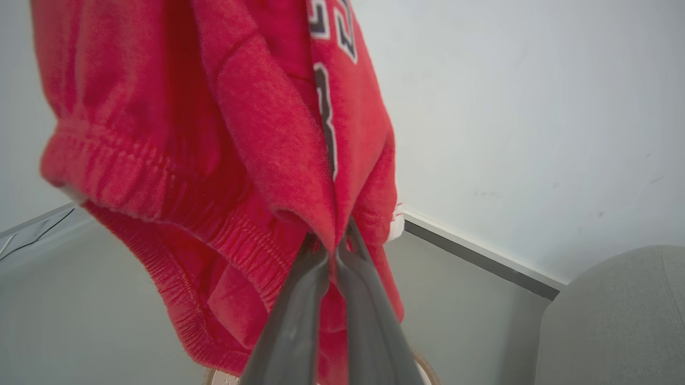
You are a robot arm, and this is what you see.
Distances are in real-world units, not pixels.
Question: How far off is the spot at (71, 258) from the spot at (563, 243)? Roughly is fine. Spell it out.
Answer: One hundred eleven centimetres

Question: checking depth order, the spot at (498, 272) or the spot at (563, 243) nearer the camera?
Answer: The spot at (563, 243)

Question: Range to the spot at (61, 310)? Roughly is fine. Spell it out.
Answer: Forty-seven centimetres

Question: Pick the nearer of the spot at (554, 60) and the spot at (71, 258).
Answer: The spot at (554, 60)

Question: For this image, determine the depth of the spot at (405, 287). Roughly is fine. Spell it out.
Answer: Sixty-three centimetres

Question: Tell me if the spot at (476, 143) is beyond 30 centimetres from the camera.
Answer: Yep

